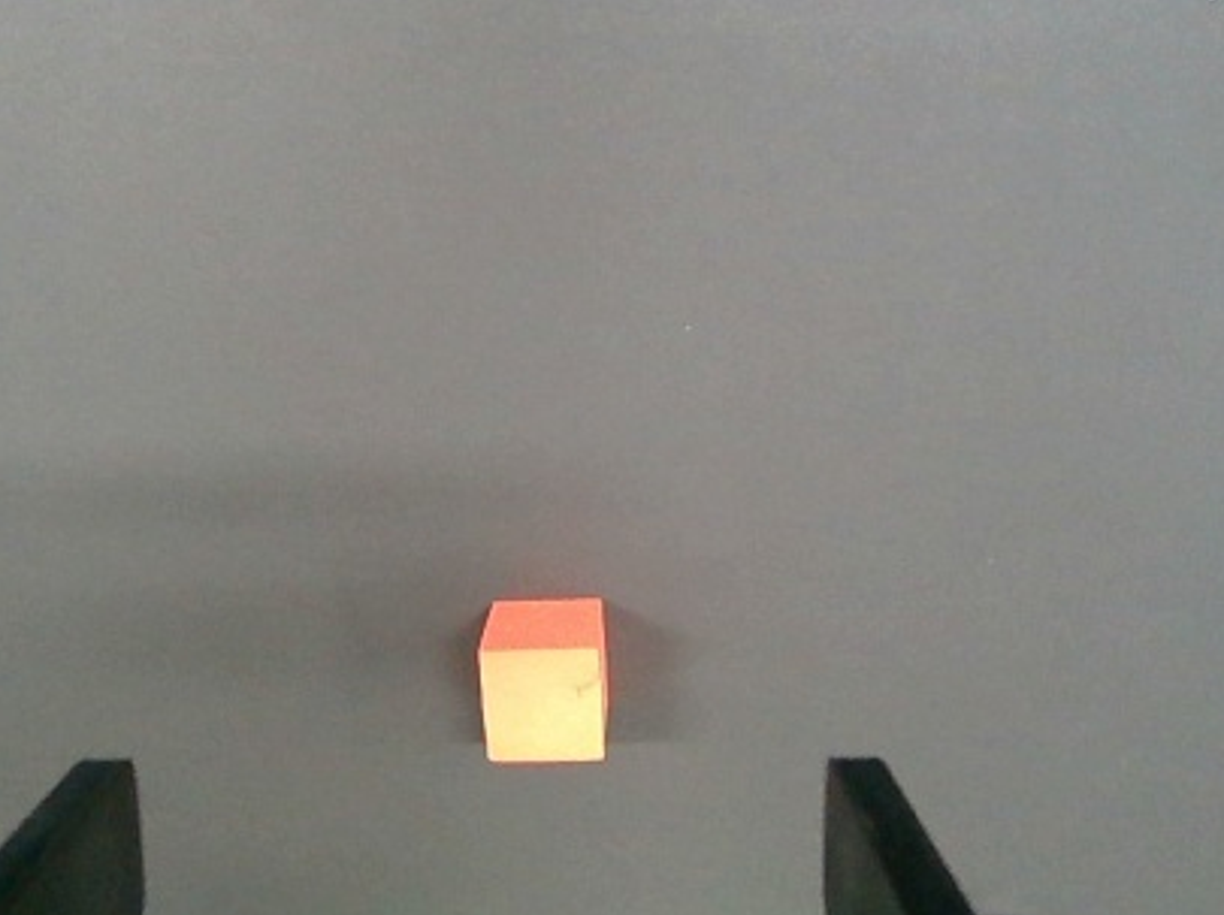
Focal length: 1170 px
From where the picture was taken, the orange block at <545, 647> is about 58.9 centimeters away.
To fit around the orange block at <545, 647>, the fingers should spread 6.3 centimeters.
